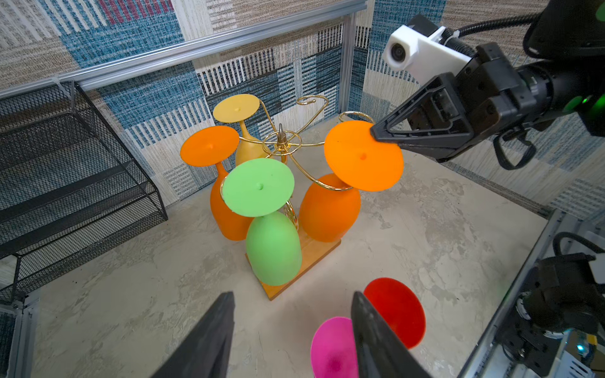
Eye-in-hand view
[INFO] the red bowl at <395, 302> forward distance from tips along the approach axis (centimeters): 15.4
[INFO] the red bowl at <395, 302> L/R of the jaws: right
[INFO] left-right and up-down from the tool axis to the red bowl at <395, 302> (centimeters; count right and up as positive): 16.7, -21.7
